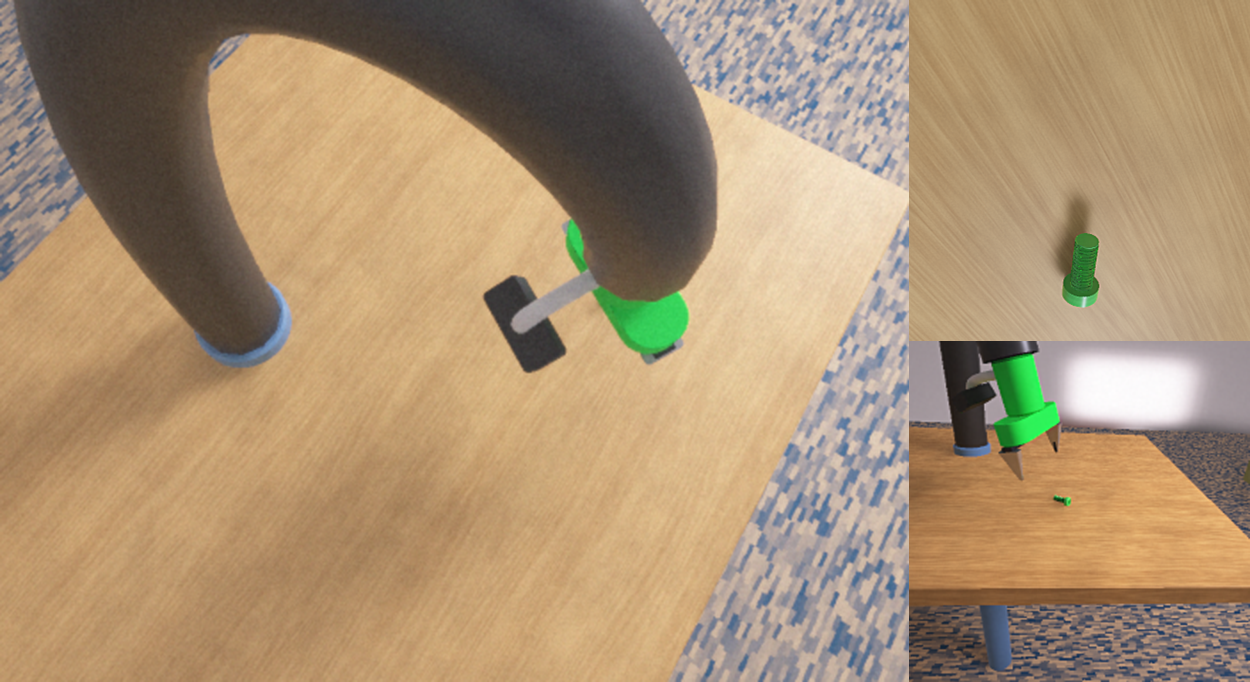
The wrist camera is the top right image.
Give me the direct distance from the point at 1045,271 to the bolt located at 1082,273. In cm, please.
It's about 2.0 centimetres.

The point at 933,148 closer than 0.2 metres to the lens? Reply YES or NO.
YES.

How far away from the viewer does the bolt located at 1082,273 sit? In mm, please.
190 millimetres, roughly.

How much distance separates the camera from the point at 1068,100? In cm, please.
That's 16.5 centimetres.

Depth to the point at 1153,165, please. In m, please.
About 0.185 metres.

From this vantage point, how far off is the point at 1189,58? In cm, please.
16.5 centimetres from the camera.

